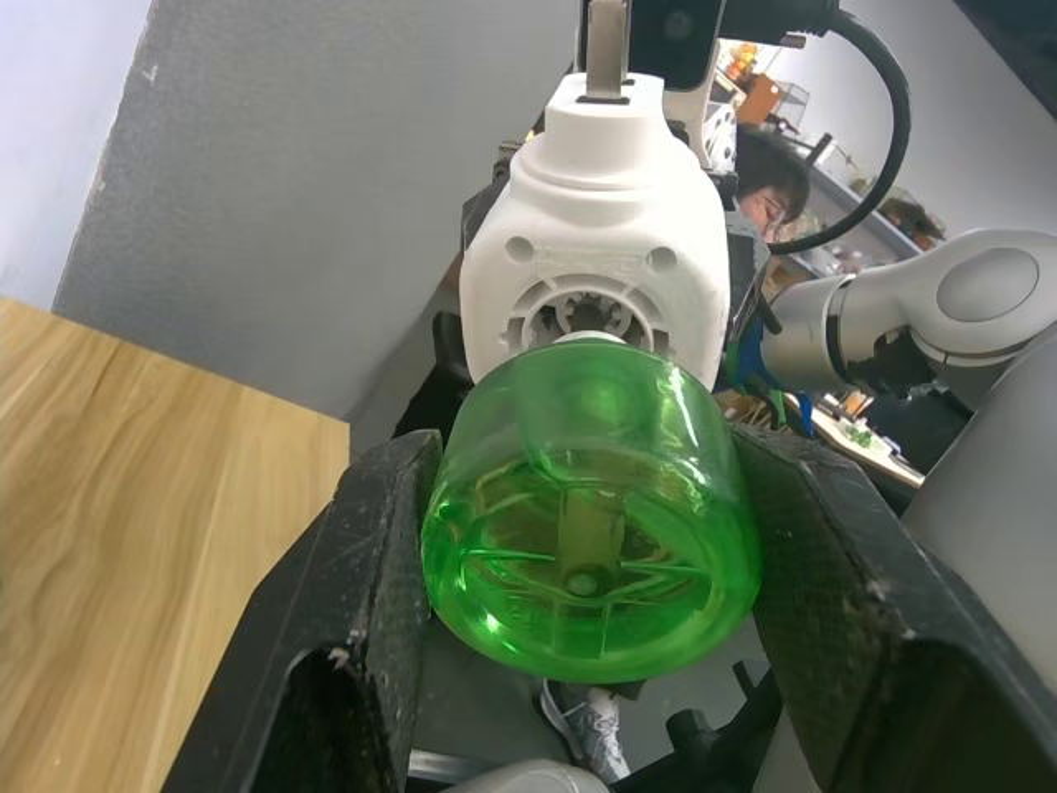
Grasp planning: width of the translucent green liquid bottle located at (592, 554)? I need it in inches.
1.6 inches wide.
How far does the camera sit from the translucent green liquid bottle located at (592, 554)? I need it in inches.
Around 3.2 inches.
